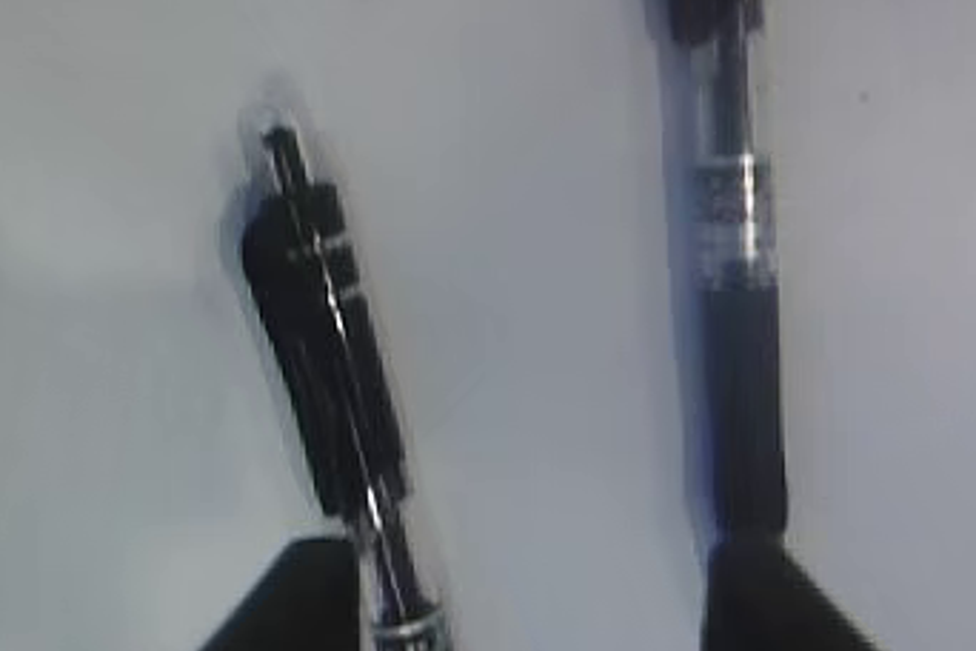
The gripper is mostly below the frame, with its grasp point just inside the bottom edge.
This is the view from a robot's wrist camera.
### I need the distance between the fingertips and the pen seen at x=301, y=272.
Approximately 92 millimeters

